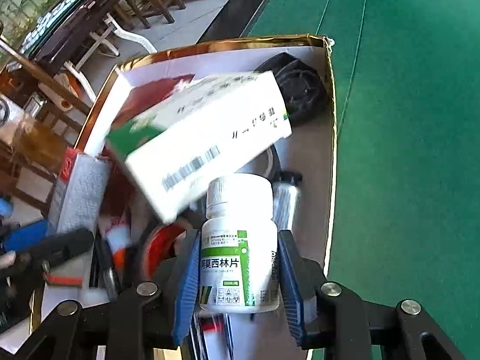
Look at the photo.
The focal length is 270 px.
1. The white green-labelled pill bottle is fixed in place. Closer to the camera or farther from it: which way does the box at pixel x=215, y=125 have to go to reach it?
closer
2. Please say whether the white green-labelled pill bottle is too wide for gripper fingers that open to 40 mm.
No
3. To get the box at pixel x=215, y=125 onto the white green-labelled pill bottle, is the required image direction down or up?
down
